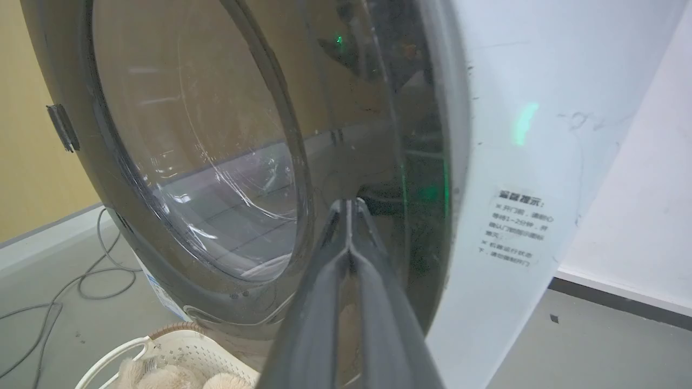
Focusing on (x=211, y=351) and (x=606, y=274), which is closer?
(x=211, y=351)

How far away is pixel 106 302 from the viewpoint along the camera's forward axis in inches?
25.42

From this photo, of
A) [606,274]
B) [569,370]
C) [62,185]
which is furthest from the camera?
[62,185]

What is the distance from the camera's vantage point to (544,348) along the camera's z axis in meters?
0.563

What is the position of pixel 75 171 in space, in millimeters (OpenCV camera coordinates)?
(-872, -69, 834)

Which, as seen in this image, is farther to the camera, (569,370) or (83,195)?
(83,195)

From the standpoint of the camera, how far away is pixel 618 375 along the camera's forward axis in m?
0.505

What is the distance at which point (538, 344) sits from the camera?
1.872ft

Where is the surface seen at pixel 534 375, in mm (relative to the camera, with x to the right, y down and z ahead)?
(390, 373, 515)

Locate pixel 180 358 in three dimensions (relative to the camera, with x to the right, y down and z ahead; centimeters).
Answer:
(-27.0, 27.6, 43.0)

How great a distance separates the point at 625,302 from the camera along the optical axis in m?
0.615

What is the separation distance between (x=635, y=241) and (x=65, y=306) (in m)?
1.359

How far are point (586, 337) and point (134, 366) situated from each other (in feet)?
2.976

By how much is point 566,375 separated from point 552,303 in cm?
18.9

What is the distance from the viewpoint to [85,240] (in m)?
0.842

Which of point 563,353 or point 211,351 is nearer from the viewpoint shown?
point 211,351

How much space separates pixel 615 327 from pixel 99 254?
4.678ft

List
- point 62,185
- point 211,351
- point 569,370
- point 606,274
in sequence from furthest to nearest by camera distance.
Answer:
1. point 62,185
2. point 606,274
3. point 569,370
4. point 211,351

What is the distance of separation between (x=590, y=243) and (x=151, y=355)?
92.0cm

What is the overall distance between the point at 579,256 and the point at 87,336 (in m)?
1.162

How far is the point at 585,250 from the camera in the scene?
611 millimetres

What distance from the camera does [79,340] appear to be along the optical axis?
1.819 feet

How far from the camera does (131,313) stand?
0.621m
